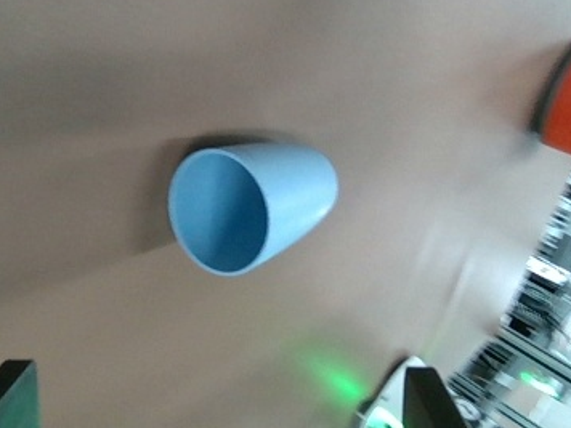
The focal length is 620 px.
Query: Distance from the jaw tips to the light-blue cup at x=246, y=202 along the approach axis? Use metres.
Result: 0.267
